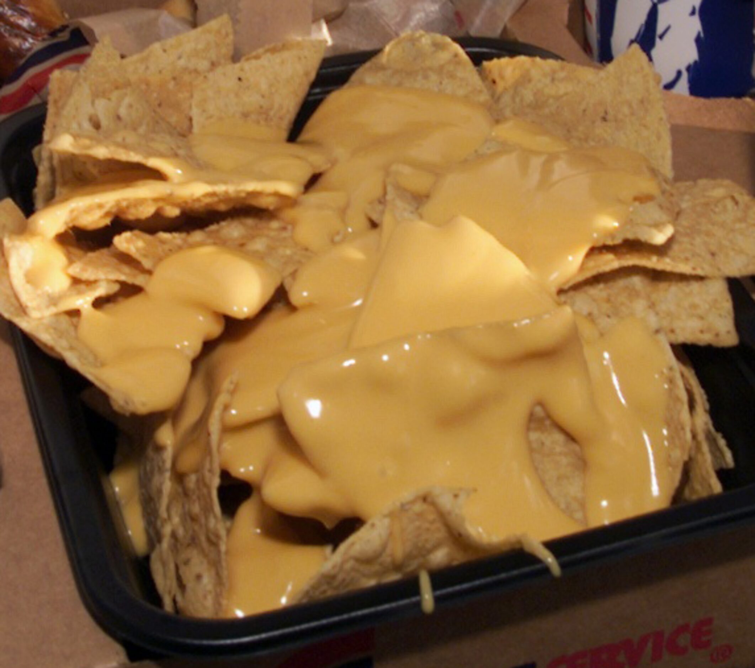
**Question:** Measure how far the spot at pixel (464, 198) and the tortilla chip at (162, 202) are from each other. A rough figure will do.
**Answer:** It comes to 7 cm.

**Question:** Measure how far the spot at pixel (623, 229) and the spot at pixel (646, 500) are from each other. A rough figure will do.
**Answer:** It comes to 7 cm.

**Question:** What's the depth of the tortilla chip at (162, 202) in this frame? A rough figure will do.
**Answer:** I'd estimate 39 cm.

